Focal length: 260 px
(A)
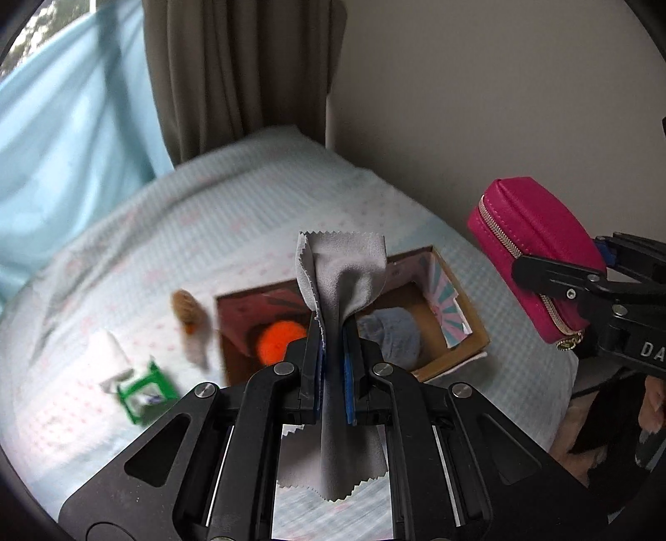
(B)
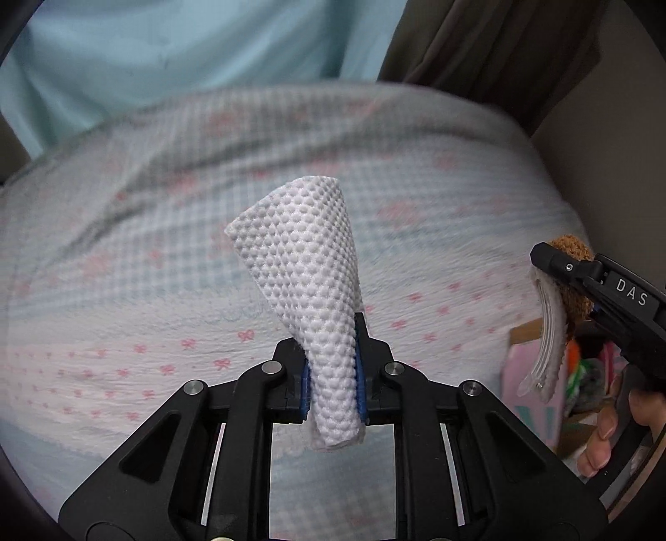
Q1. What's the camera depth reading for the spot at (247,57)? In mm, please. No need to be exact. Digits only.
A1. 488

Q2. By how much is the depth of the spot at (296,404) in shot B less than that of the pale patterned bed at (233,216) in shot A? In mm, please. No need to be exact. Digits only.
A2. 453

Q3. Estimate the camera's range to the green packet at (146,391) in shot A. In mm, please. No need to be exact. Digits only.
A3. 268

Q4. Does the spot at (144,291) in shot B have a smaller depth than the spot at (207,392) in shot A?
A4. Nope.

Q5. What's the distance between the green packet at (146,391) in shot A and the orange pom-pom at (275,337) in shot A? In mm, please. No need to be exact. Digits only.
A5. 235

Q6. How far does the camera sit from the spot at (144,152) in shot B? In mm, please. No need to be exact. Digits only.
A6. 273

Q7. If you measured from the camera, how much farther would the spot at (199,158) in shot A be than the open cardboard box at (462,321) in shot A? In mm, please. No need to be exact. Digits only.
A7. 261

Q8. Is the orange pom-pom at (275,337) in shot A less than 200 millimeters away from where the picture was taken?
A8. Nope.

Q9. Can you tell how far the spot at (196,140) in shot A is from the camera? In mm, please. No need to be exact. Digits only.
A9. 617

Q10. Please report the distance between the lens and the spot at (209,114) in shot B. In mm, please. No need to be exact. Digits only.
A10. 293

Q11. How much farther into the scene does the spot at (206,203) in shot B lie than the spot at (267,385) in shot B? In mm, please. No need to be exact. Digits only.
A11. 214

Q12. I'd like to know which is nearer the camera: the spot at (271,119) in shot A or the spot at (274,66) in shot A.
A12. spot at (274,66) in shot A

